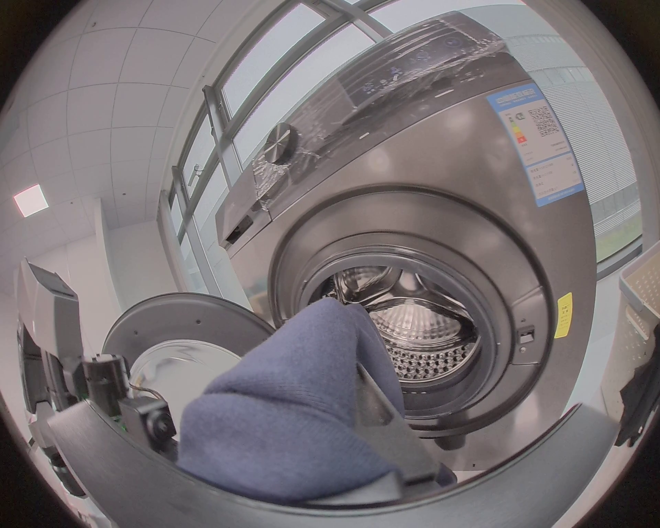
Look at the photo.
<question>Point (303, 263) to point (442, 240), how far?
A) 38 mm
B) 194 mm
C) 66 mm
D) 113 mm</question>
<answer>B</answer>
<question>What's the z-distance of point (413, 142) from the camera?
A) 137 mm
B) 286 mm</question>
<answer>A</answer>
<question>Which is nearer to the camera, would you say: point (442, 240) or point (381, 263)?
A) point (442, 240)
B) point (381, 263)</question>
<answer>A</answer>
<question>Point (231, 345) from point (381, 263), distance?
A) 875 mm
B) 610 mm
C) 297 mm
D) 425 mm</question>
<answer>C</answer>
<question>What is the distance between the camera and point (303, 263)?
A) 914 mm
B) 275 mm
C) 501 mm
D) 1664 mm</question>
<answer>B</answer>
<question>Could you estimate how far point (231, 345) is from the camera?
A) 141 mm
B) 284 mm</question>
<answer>B</answer>
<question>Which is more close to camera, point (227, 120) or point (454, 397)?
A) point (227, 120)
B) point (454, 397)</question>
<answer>B</answer>
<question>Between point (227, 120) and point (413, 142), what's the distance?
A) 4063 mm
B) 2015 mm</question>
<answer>B</answer>
